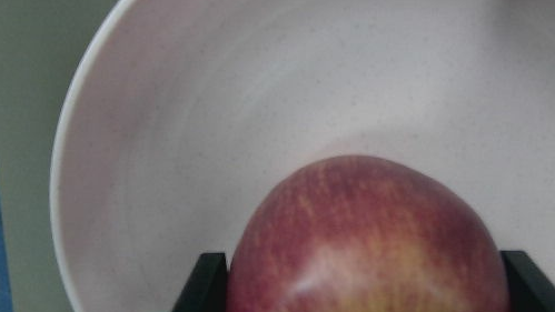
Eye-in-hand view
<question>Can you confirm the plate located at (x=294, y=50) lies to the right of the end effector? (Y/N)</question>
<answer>N</answer>
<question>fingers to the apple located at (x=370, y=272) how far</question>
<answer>Close to 56 millimetres.</answer>
